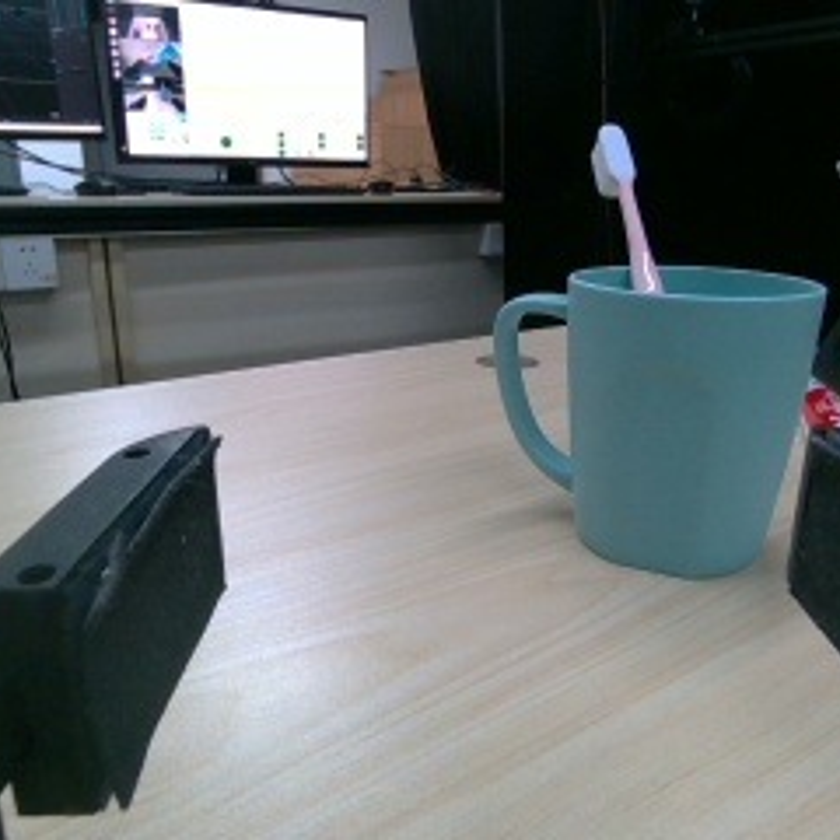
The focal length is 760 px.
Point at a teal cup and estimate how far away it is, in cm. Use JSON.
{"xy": [684, 421], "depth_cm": 24.6}
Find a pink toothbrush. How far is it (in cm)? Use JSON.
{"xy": [624, 197], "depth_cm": 31.7}
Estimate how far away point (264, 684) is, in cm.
21.1
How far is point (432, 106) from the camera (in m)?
2.004
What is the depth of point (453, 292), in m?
1.817
